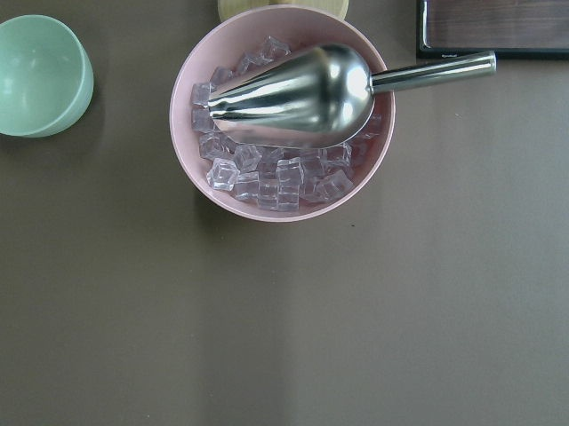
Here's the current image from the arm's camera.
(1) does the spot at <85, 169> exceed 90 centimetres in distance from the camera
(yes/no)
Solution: no
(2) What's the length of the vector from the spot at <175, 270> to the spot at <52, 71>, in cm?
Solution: 27.6
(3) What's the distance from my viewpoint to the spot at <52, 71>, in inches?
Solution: 18.9
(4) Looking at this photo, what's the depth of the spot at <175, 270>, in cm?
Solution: 44.8
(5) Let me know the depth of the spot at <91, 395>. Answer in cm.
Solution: 44.0
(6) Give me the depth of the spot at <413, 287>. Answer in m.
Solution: 0.423
